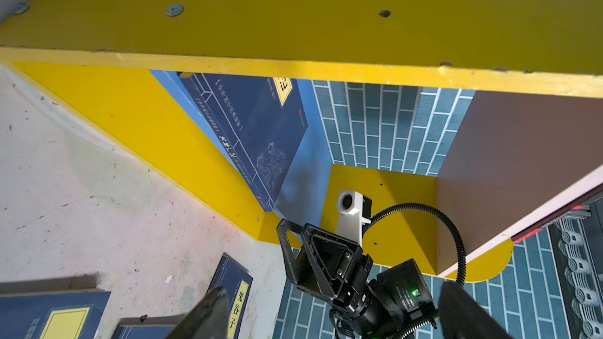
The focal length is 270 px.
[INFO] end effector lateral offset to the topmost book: 8 cm to the left.
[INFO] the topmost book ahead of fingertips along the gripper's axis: 18 cm.
